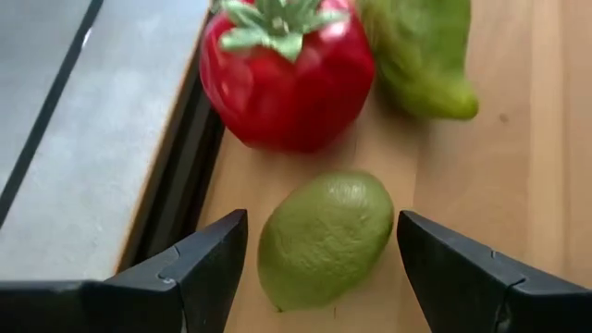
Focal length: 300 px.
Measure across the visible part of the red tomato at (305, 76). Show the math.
Actual size ≈ 6.3 cm
Edges: (204, 89), (373, 69)
Size in pixels = √((373 - 204)² + (89 - 69)²) = 170 px
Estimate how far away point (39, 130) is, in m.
1.241
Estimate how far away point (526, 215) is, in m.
0.125
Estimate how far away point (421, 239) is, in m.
0.091
